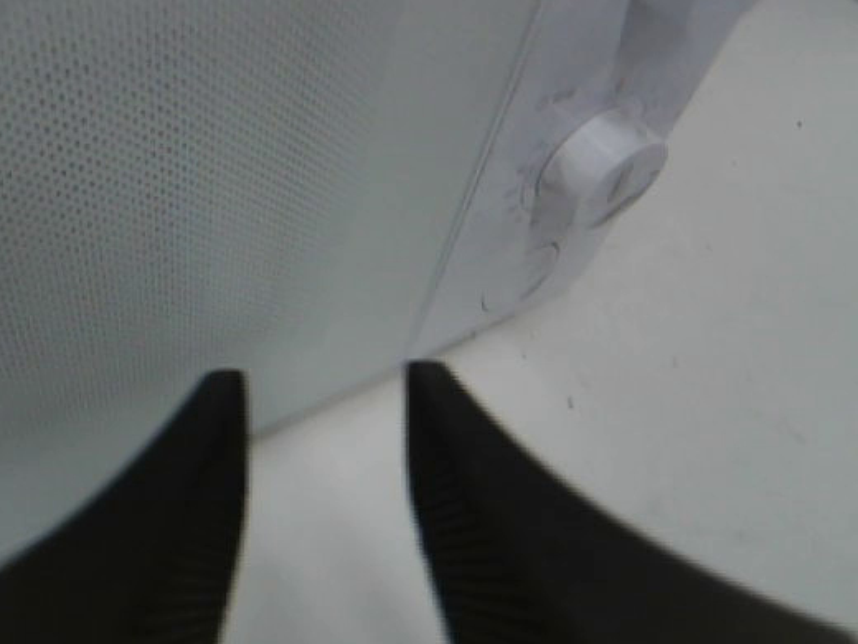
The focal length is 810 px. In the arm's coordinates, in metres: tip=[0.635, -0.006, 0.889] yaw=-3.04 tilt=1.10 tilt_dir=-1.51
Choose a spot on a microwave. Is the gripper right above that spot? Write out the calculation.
Microwave: pixel (134, 144)
Spot straight below the gripper: below the image
Gap right in the image ≈ -0.038 m
Gap up in the image ≈ 0.066 m
Image right, in the arm's axes = (cos(yaw), sin(yaw)) = (cos(-3.04), sin(-3.04)) = (-0.995, -0.101)
Image up, in the arm's axes = (-sin(yaw), cos(yaw)) = (0.101, -0.995)
Move = gap right · image right + gap up · image up = -0.038 · (-0.995, -0.101) + 0.066 · (0.101, -0.995) = (0.044, -0.062) m
Goal = tip + move = (0.635, -0.006) + (0.044, -0.062) = (0.679, -0.068) m
Length of the move = √(0.044² + (-0.062)²) = 0.076 m
Lined up (within 0.02 m)? 0.076 ≥ 0.02, so no
